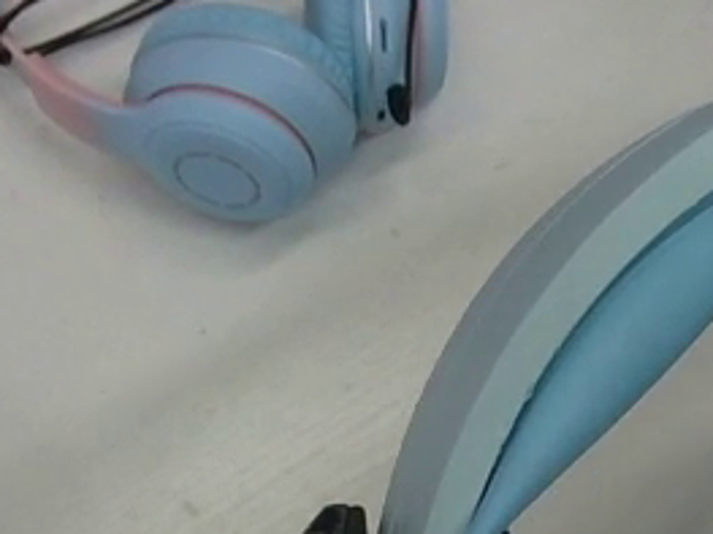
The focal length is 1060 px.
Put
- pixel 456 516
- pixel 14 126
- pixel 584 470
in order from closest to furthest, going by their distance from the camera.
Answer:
1. pixel 456 516
2. pixel 584 470
3. pixel 14 126

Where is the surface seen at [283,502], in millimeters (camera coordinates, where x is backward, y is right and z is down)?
(-400, -28, 90)

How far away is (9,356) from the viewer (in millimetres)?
409

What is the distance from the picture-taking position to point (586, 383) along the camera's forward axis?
11.8 cm

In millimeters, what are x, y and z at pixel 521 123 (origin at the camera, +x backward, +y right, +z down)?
(-488, 75, -64)

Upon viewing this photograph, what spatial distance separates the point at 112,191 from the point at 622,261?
35.2 centimetres

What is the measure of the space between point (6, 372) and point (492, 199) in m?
0.212

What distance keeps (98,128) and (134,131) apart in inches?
0.79

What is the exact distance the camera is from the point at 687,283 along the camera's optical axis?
12.2cm

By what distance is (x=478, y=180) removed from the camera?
0.472m

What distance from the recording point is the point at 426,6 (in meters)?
0.418

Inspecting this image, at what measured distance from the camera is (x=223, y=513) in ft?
1.295

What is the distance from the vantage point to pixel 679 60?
1.697ft

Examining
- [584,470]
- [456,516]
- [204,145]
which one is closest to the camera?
[456,516]

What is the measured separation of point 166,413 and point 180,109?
112 millimetres

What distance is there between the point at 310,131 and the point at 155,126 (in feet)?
0.179

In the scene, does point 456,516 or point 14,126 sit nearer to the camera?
point 456,516

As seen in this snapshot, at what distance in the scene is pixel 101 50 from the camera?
0.466 metres

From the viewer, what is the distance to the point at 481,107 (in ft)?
1.602

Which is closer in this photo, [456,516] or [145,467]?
[456,516]

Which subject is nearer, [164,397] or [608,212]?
[608,212]

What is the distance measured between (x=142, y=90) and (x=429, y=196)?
0.129 metres

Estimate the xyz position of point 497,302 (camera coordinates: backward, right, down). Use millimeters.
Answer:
(-123, 16, 4)
